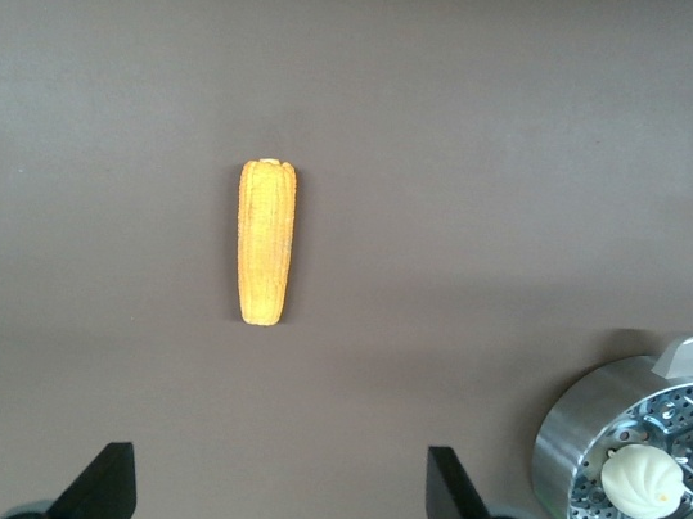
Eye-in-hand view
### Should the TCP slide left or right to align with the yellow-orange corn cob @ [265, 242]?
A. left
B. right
A. left

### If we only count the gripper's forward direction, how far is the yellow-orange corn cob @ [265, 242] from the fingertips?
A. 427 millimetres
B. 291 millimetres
B. 291 millimetres

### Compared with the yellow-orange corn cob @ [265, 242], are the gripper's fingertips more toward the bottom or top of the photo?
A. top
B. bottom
B. bottom

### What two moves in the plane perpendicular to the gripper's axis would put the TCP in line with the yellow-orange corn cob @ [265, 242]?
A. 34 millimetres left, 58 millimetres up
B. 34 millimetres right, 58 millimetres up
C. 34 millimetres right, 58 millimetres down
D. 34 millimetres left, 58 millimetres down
A. 34 millimetres left, 58 millimetres up

